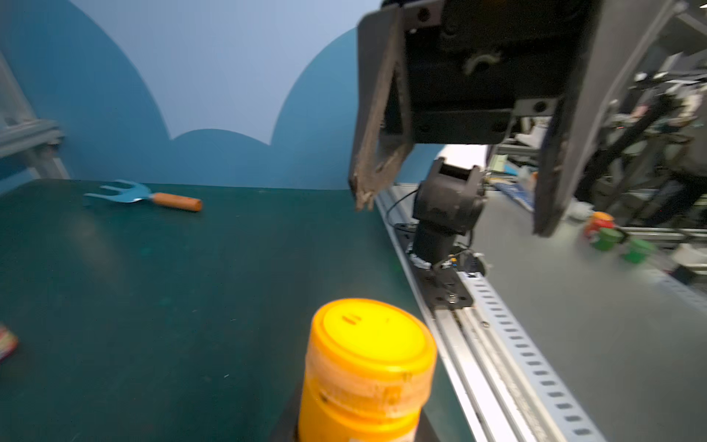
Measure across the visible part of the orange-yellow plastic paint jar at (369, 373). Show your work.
Actual size ~ 3.2 cm
Edge pixels: (305, 367), (431, 380)
Size in pixels = sqrt((431 - 305)**2 + (380 - 367)**2) = 127 px
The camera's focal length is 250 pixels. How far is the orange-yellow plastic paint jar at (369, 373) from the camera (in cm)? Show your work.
Depth = focal length * actual size / size in pixels = 250 * 3.2 / 127 = 6.3 cm
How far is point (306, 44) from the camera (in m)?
0.459
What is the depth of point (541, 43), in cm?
11.1
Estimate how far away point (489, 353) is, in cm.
29.7
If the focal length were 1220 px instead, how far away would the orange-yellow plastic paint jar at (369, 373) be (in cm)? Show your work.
Depth = focal length * actual size / size in pixels = 1220 * 3.2 / 127 = 30.7 cm
